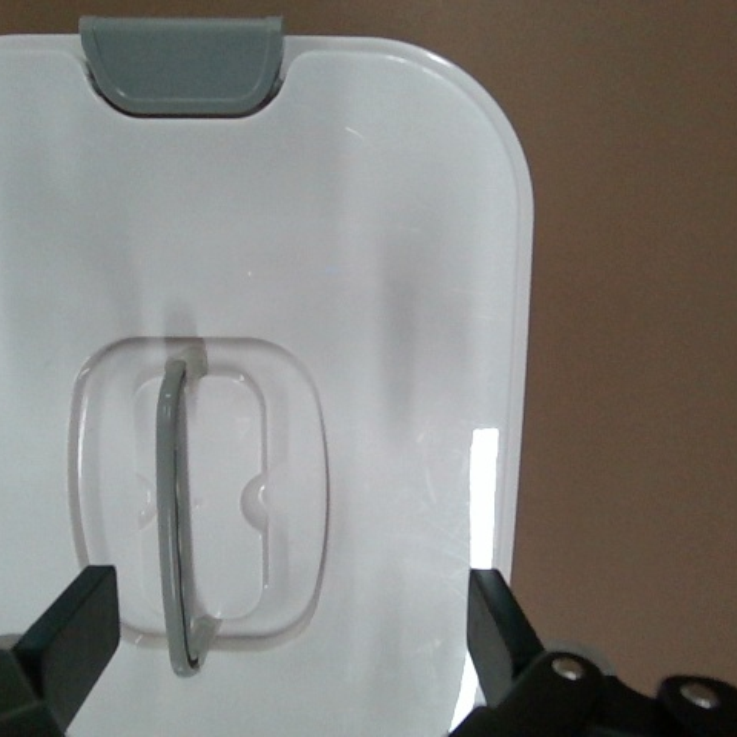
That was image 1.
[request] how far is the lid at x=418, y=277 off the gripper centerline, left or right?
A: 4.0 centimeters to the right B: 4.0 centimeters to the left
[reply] A
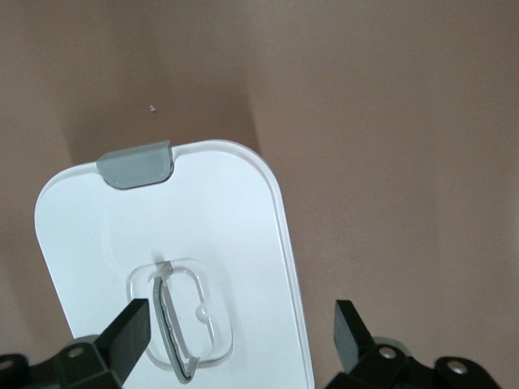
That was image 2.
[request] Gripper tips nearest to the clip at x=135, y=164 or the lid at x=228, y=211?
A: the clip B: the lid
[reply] B
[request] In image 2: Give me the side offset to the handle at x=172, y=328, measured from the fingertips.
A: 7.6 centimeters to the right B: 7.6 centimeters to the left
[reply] B
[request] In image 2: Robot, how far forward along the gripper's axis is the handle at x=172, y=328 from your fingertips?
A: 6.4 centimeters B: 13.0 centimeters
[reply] B
